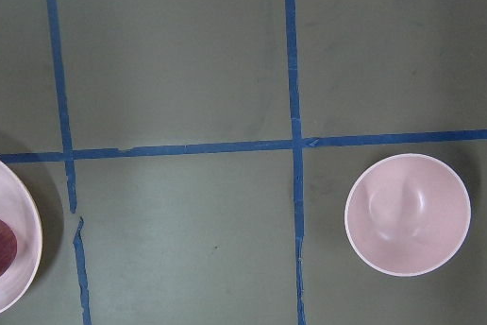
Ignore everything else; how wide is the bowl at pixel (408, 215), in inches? ~4.8 in.
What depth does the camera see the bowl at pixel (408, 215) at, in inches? ~18.3 in.
